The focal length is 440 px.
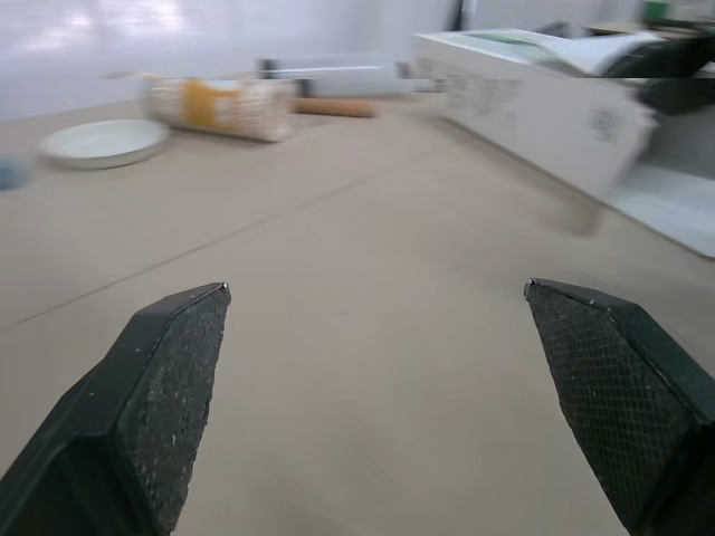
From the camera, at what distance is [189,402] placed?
75mm

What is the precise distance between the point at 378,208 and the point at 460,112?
233 mm

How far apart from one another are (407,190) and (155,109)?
293 millimetres

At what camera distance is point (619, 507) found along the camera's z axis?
0.227ft

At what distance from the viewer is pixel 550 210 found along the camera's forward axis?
1.126 ft

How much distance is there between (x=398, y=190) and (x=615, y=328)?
0.981ft

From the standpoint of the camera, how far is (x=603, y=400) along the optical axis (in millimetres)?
73

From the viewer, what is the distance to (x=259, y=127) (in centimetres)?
42.2

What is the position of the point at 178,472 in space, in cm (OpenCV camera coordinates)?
(-2.9, 3.3, 6.9)

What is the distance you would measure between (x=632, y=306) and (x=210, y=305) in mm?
78

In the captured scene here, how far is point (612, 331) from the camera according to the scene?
0.070 meters

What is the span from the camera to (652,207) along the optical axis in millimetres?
350

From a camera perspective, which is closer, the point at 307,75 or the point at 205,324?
the point at 205,324

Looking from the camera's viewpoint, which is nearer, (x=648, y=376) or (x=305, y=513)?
(x=648, y=376)

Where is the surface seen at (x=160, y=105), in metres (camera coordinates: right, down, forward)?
(-0.207, -0.165, 0.455)

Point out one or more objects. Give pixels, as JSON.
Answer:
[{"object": "box", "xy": [535, 94]}]

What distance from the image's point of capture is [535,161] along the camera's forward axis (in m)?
0.414

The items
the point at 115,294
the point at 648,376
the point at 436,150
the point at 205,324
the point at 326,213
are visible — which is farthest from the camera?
the point at 436,150
